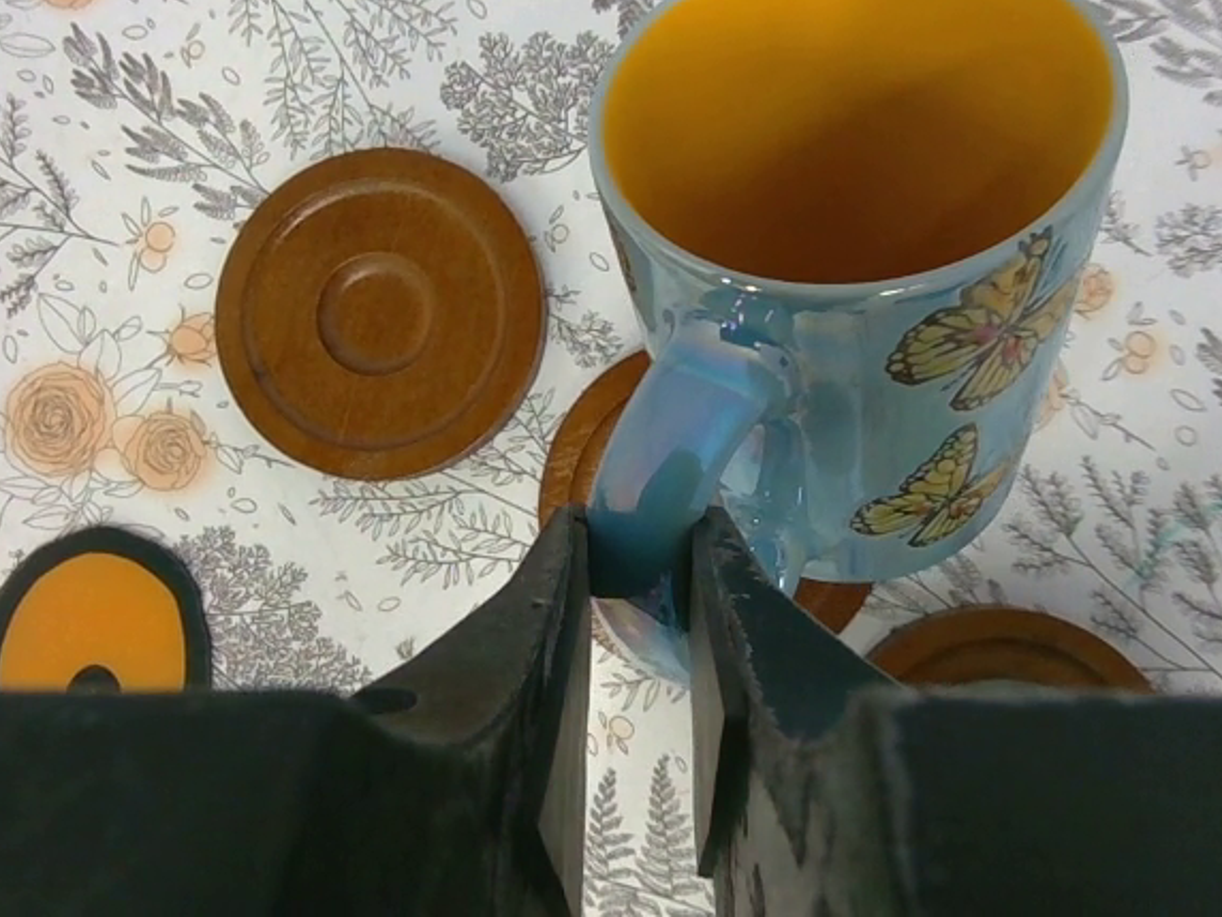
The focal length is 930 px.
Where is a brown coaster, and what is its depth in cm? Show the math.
Pixel: (377, 291)
Edges: (216, 313), (543, 313)
Span in pixels = 543 - 216 = 327 px
True span ≈ 10.9 cm
Distance from the camera = focal length * true span / span in pixels = 930 * 10.9 / 327 = 31.0 cm
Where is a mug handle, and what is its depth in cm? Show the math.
Pixel: (710, 392)
Edges: (614, 431), (716, 490)
Span in pixels = sqrt((716 - 614)^2 + (490 - 431)^2) = 118 px
True span ≈ 1.7 cm
Distance from the camera = focal length * true span / span in pixels = 930 * 1.7 / 118 = 13.4 cm
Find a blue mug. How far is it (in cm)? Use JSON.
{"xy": [862, 114], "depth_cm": 17.8}
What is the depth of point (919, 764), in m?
0.032
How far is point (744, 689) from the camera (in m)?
0.077
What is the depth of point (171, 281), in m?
0.316
